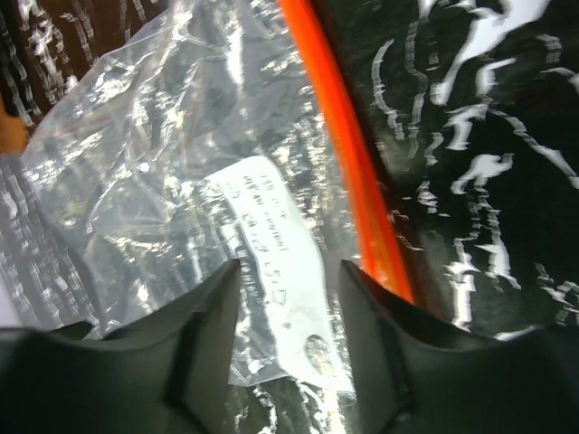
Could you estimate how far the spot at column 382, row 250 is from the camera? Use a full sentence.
The range from the camera to the spot at column 382, row 250 is 6.6 in.
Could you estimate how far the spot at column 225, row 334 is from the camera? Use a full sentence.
The range from the camera to the spot at column 225, row 334 is 4.5 in.
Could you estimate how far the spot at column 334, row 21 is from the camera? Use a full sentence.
The range from the camera to the spot at column 334, row 21 is 6.1 in.
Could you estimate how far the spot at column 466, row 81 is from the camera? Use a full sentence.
The range from the camera to the spot at column 466, row 81 is 5.2 in.
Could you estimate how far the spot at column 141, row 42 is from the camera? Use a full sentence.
The range from the camera to the spot at column 141, row 42 is 9.1 in.
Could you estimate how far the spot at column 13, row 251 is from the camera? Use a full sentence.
The range from the camera to the spot at column 13, row 251 is 22.4 in.
